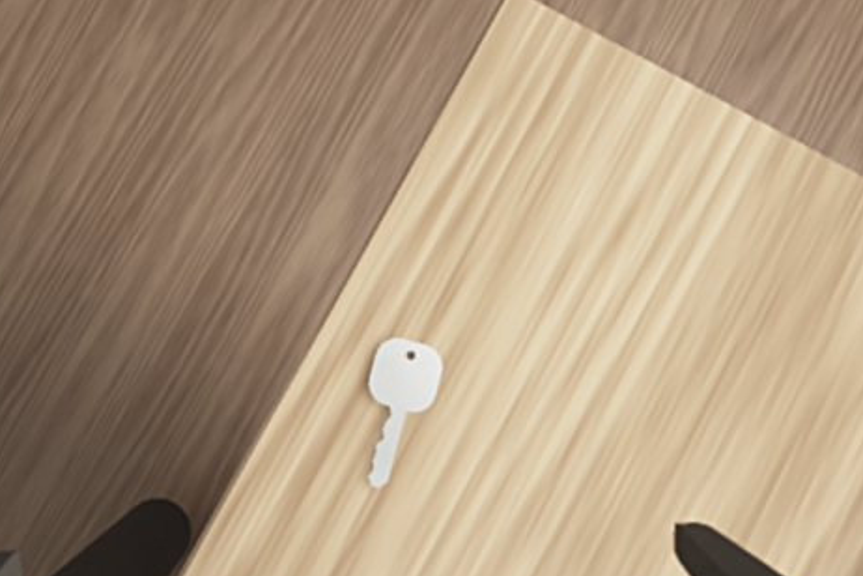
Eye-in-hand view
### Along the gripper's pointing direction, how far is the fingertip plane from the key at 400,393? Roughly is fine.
21 centimetres

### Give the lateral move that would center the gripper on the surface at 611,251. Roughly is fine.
right by 11 centimetres

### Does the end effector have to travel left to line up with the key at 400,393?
no

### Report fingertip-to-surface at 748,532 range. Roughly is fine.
28 centimetres

